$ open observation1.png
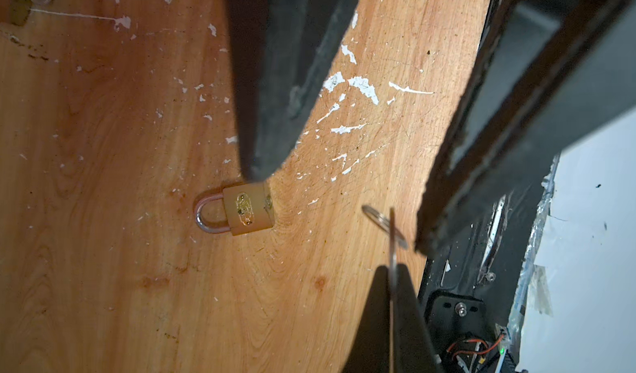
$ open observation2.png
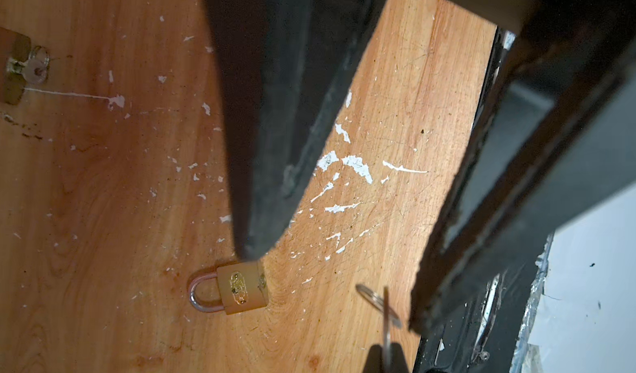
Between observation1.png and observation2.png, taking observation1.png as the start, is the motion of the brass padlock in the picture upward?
No
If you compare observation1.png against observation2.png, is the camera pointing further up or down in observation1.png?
Down
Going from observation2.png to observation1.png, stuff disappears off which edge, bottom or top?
Top
